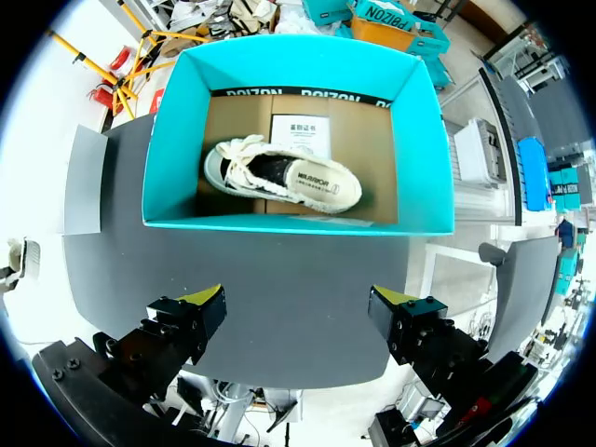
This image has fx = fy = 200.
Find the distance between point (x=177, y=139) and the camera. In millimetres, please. around 249 millimetres
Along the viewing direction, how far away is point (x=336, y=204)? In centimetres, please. around 30.8 centimetres
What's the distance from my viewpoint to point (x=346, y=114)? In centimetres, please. around 34.2 centimetres
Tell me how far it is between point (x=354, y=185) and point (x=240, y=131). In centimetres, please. around 23.6 centimetres
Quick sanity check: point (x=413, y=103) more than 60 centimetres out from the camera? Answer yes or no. no
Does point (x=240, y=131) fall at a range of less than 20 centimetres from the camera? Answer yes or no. no
